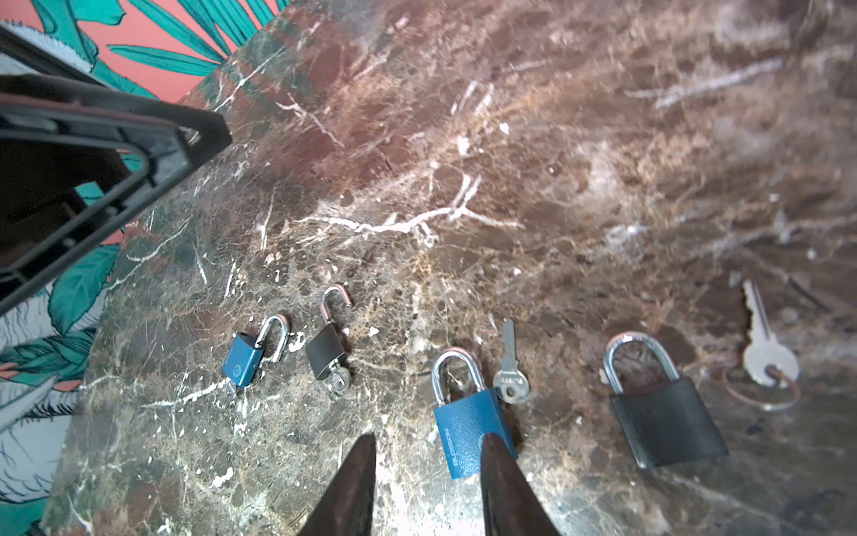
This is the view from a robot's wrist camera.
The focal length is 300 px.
### Which direction should the loose key seen at column 510, row 375 be pushed, toward the camera or away from the camera, so it ends up the same distance from the lens as the small blue padlock seen at column 243, row 359?
Away from the camera

### Suppose the ringed key seen at column 765, row 357 were placed in the small blue padlock seen at column 243, row 359's spot. Would it appear larger in the camera image than it does now?
No

### From the camera's view, to sweep the small blue padlock seen at column 243, row 359 away from the gripper, do you sweep to the right?
No

### Would a coin placed midway between the loose key seen at column 510, row 375 and the small blue padlock seen at column 243, row 359 be on the left of the small blue padlock seen at column 243, row 359 in the photo?
No

### Which of the small black padlock seen at column 327, row 355 or the loose key seen at column 510, row 375 would come nearer the other if slid rightward in the camera's view?
The small black padlock

### Which direction, left or right in the image, do you nudge the ringed key seen at column 765, row 357 to move it nearer the small black padlock seen at column 327, row 355?
Left

